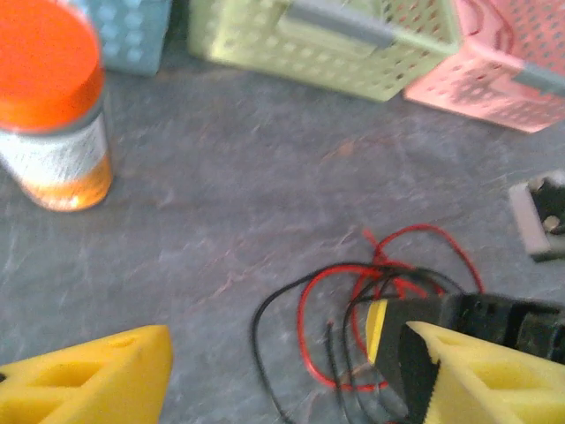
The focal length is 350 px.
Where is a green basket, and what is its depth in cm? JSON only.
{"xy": [359, 48], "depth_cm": 26.1}
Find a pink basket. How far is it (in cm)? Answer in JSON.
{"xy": [505, 77], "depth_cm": 30.6}
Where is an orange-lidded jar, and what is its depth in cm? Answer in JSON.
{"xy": [54, 145], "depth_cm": 14.2}
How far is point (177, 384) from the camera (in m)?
0.20
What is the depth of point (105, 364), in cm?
7.0
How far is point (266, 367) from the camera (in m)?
0.22
